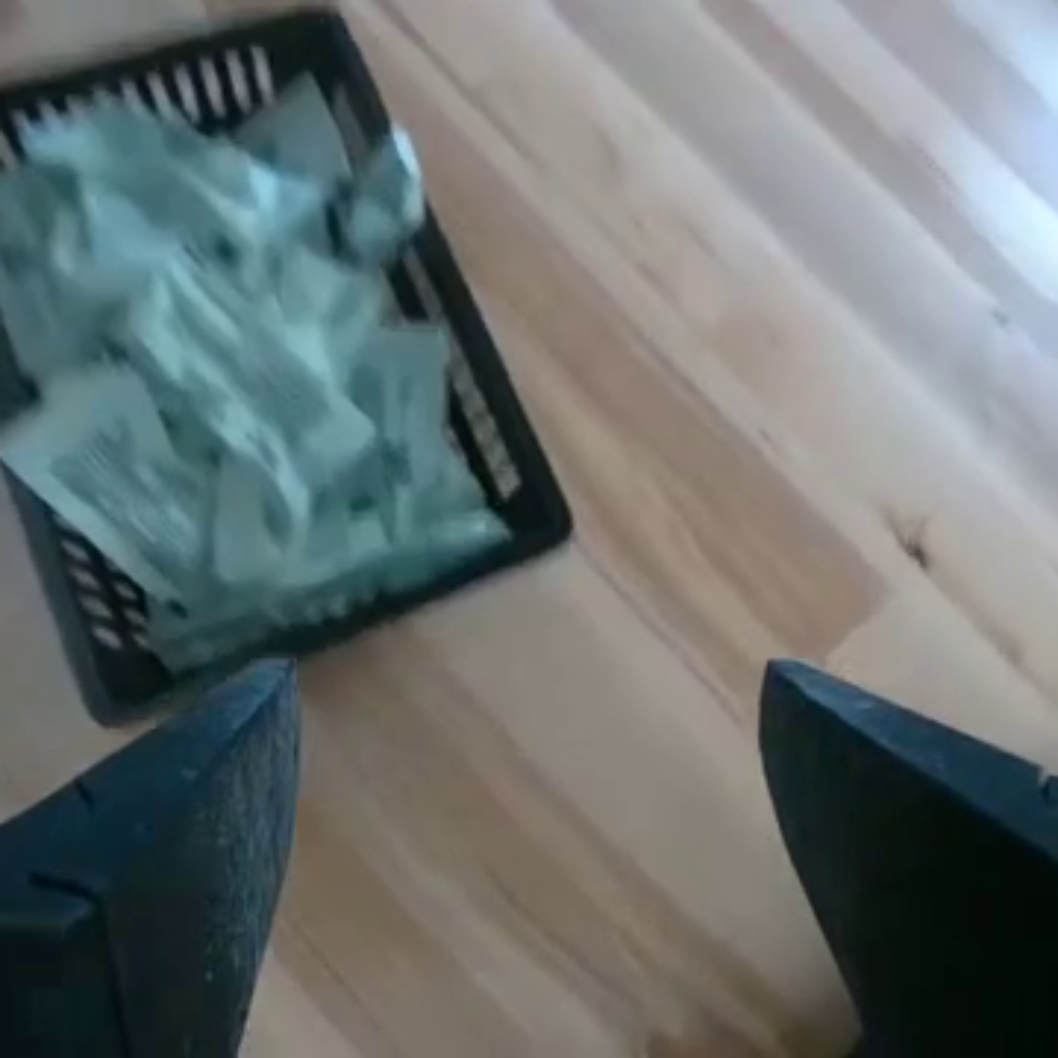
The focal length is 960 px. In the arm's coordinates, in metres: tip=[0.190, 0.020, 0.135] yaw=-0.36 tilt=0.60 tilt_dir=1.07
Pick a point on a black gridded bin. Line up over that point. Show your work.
Black gridded bin: pixel (207, 77)
Spot straight below the gripper: (439, 729)
Gap right in the picture ≈ -0.065 m
Gap up in the picture ≈ 0.161 m
Picture right, in the arm's axes = (cos(yaw), sin(yaw)) = (cos(-0.36), sin(-0.36)) = (0.936, -0.352)
Picture up, in the arm's axes = (-sin(yaw), cos(yaw)) = (0.352, 0.936)
Move = gap right × picture right + gap up × picture up = -0.065 × (0.936, -0.352) + 0.161 × (0.352, 0.936) = (-0.004, 0.174) m
Target = tip + move = (0.190, 0.020) + (-0.004, 0.174) = (0.186, 0.194) m
Distance to move = √((-0.004)² + 0.174²) = 0.174 m
Already lined up (within 0.02 m)? 0.174 ≥ 0.02, so no
